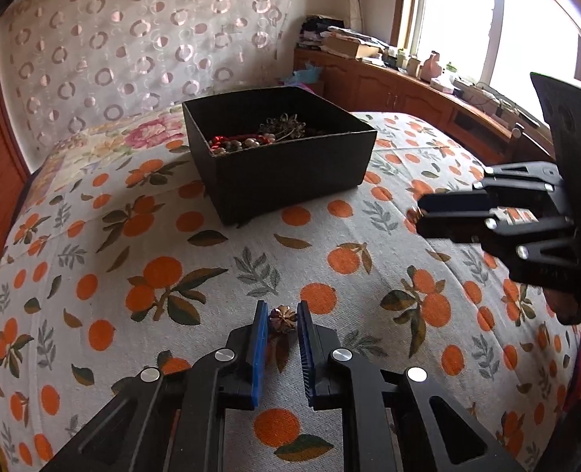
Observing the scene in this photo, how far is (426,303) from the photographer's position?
0.14 metres

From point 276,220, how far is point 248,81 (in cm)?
210.5

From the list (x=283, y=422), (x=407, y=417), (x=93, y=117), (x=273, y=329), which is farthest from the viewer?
(x=93, y=117)

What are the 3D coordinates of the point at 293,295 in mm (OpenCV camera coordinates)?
(2, 34, 139)

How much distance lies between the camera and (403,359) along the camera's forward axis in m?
0.12

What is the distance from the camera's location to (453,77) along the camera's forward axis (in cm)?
108.5

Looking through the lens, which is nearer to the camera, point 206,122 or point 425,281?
point 425,281

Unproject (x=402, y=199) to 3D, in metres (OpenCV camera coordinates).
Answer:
(0.104, -0.034, 0.208)

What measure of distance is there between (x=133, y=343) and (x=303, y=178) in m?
0.15

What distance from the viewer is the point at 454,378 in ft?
0.35

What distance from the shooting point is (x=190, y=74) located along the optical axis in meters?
1.51

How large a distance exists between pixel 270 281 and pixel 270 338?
0.04 metres

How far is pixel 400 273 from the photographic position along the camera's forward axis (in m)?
0.15

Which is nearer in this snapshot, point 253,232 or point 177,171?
point 253,232

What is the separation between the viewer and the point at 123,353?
10.2 cm

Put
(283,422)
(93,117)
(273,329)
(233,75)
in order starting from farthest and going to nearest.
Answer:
(233,75) → (93,117) → (273,329) → (283,422)

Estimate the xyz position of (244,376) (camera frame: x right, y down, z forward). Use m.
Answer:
(-0.015, 0.047, 0.072)

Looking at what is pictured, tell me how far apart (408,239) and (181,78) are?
205.7cm

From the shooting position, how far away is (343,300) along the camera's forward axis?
139 millimetres

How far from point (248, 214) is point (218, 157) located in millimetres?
53

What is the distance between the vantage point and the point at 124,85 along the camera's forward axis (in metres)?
1.26

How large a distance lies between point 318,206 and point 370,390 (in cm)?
14.7

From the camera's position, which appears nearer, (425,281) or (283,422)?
(283,422)
